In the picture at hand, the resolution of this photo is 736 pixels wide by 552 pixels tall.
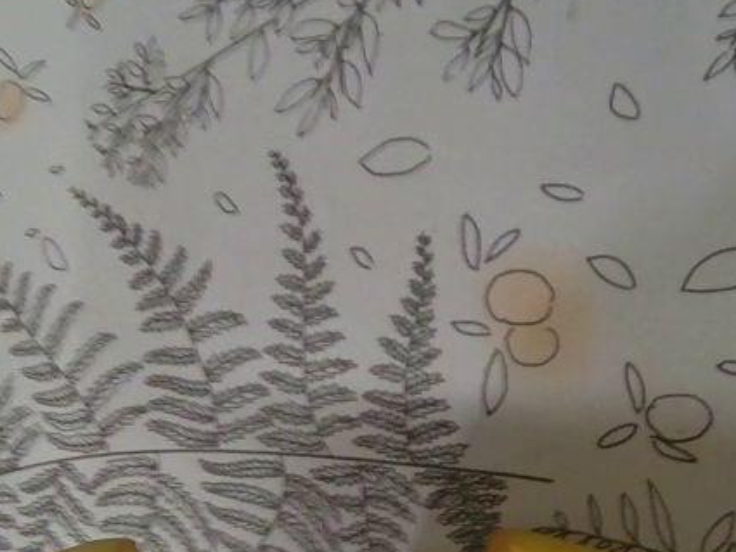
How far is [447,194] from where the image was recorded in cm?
9.7

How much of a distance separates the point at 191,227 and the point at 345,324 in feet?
0.11

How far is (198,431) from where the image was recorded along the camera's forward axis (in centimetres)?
11.2

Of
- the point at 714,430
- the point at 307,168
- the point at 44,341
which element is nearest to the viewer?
the point at 714,430

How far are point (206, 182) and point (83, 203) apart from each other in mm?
28

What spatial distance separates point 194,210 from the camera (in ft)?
0.37

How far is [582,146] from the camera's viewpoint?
0.09 meters

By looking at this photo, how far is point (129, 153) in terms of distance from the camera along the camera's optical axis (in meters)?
0.12

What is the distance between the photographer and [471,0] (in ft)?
0.31

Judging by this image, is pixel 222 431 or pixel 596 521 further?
pixel 222 431

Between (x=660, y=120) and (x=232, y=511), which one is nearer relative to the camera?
(x=660, y=120)

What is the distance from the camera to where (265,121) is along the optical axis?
0.353 feet

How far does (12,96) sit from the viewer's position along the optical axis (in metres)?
0.13

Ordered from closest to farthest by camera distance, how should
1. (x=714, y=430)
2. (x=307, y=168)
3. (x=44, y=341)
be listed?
(x=714, y=430), (x=307, y=168), (x=44, y=341)

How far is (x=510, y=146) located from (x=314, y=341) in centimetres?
4.0

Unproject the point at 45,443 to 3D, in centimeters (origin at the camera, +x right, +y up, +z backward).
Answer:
(-6.3, -3.3, -12.5)

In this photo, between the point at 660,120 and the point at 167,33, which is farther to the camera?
the point at 167,33

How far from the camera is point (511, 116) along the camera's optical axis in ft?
0.31

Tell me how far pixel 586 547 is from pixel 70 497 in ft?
0.30

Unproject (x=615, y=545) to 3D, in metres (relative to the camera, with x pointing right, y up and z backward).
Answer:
(0.032, -0.035, -0.087)

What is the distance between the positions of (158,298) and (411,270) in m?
0.05

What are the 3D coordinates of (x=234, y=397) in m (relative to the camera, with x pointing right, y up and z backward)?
(-0.022, -0.020, -0.109)
